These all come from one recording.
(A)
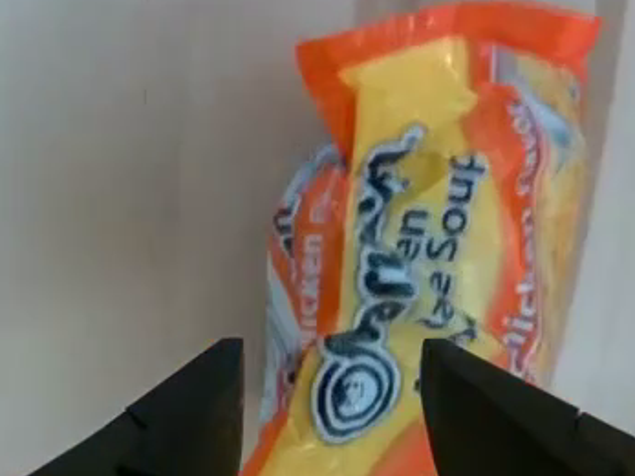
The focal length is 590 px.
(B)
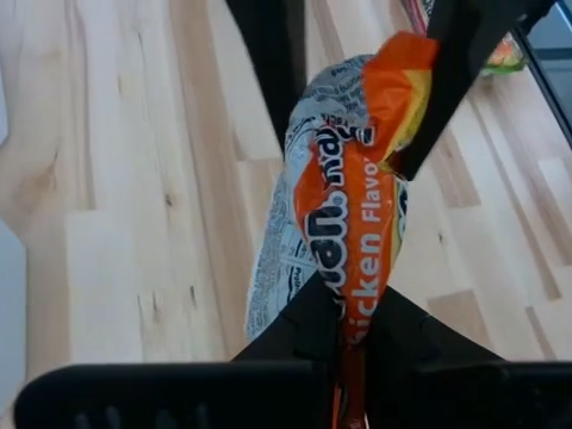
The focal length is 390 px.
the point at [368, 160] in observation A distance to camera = 125 mm
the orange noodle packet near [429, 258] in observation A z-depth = 132 mm
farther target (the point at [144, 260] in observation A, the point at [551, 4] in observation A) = the point at [551, 4] in observation A
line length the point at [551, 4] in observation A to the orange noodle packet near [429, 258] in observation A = 106 mm
